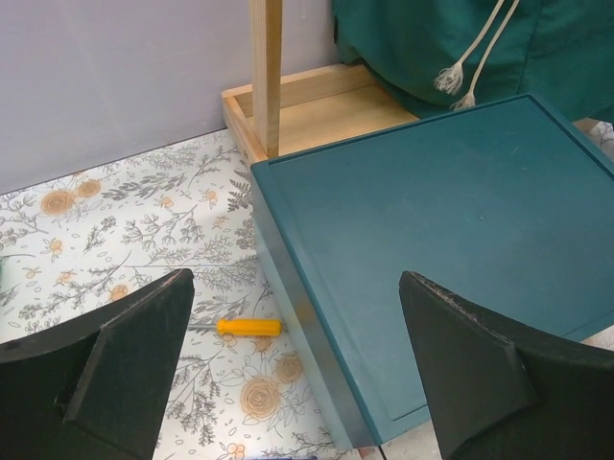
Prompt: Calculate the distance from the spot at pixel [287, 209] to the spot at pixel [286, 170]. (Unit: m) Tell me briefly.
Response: I get 0.042 m.

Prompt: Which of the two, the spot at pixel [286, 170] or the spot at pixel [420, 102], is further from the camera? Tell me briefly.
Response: The spot at pixel [420, 102] lies farther out.

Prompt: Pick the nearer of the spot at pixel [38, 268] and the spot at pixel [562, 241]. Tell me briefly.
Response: I'd say the spot at pixel [562, 241].

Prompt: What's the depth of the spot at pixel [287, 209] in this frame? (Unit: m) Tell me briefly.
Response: Close to 0.302 m.

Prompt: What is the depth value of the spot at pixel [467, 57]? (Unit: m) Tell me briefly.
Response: Somewhere near 0.466 m.

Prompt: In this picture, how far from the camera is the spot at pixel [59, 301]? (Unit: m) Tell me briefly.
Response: 0.412 m or so.

